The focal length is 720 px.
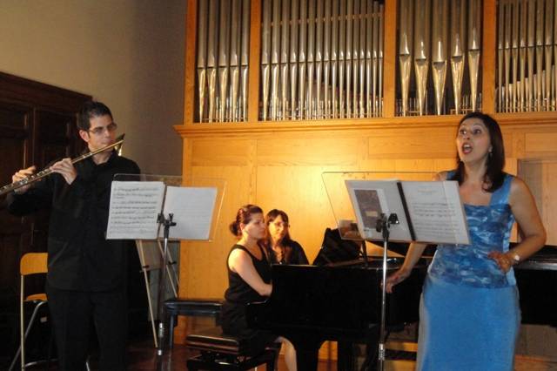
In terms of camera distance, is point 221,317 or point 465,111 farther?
point 465,111

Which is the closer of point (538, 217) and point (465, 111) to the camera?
point (538, 217)

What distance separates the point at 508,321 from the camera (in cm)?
294

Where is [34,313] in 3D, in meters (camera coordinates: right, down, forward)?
(-1.70, 0.89, 4.97)

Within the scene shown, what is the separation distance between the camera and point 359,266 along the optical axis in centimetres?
390

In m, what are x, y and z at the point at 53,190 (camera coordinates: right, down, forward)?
(-1.02, 0.02, 3.26)

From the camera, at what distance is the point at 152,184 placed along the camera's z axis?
3225mm

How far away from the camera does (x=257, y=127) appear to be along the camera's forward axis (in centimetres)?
630

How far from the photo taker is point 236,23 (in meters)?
6.49

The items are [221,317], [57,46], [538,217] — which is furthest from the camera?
[57,46]

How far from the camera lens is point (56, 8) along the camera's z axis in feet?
20.4

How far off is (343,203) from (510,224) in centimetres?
156

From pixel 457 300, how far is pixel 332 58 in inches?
140

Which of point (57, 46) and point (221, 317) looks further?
point (57, 46)

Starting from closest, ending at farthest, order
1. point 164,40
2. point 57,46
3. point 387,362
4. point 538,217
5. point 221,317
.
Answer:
point 538,217 < point 221,317 < point 387,362 < point 57,46 < point 164,40

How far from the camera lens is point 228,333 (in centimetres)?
430

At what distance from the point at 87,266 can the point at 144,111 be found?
4.70 meters

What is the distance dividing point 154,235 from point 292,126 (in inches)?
121

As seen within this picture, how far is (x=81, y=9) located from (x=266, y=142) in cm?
212

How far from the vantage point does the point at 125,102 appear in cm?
729

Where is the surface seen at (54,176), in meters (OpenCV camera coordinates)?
(-1.01, -0.04, 3.24)

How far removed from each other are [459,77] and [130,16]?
11.5 feet

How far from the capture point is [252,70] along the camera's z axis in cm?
638
